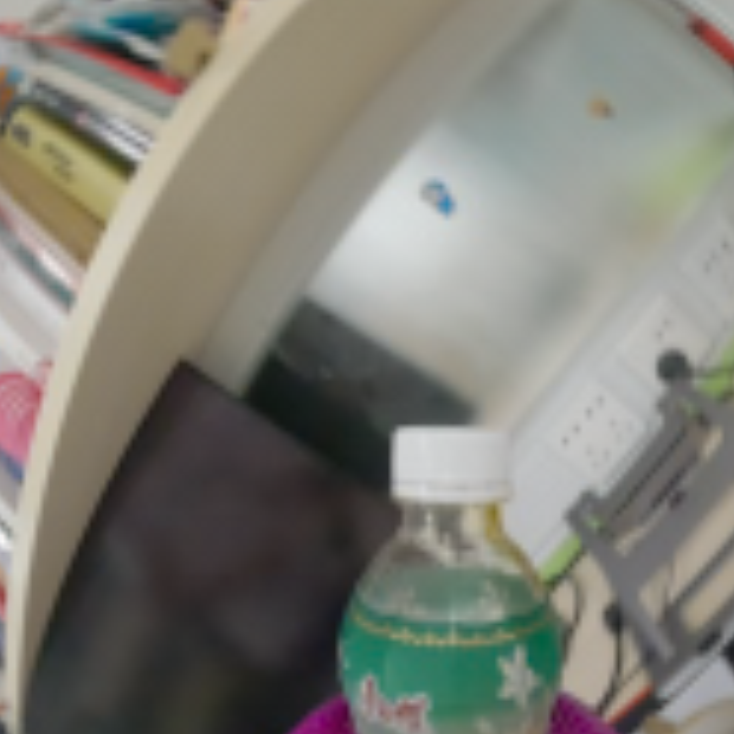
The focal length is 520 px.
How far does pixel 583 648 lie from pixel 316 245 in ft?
1.534

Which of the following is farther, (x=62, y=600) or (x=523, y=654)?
(x=62, y=600)

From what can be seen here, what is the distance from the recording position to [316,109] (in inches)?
14.92

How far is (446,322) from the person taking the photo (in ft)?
1.696

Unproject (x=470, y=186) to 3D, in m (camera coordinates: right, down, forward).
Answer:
(0.096, -0.184, 0.489)

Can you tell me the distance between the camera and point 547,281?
0.496 meters

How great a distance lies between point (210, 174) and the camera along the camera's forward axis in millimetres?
310

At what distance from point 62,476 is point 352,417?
0.302 metres

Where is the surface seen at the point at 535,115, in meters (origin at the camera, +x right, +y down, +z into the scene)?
(0.157, -0.266, 0.465)

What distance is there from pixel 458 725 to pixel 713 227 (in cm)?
52.3

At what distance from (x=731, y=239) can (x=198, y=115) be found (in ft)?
1.601

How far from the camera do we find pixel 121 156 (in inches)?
13.10

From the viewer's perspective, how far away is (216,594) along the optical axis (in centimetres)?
46.2

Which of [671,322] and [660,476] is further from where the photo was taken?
[671,322]

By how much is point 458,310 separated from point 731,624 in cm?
37.6

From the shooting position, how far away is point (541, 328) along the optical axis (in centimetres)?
50.5

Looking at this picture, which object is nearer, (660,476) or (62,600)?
(660,476)

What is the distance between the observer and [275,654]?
461 millimetres

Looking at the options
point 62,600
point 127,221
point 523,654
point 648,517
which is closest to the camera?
point 523,654

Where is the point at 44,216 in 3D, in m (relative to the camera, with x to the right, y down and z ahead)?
(-0.239, -0.125, 0.312)

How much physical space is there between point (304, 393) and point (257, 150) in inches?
10.83

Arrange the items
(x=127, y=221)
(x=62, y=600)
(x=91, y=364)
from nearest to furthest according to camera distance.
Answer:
(x=127, y=221) < (x=91, y=364) < (x=62, y=600)

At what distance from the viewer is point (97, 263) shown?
28.5cm
